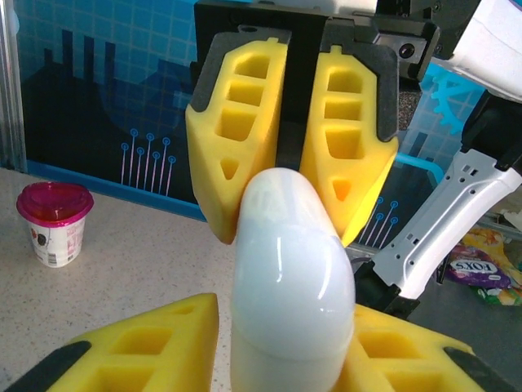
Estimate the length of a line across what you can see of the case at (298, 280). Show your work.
True span ≈ 2.3 cm
Edges: (234, 279), (353, 281)
Apparent span = √((353 - 234)² + (281 - 279)²) = 119 px
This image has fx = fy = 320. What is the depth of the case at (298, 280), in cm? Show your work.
Depth = focal length · true span / apparent span = 320 · 2.3 / 119 = 6.2 cm
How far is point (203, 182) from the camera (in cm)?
9.1
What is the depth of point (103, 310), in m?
0.443
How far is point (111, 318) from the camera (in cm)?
43.4
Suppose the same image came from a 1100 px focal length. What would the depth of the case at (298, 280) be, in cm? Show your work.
Depth = focal length · true span / apparent span = 1100 · 2.3 / 119 = 21.3 cm
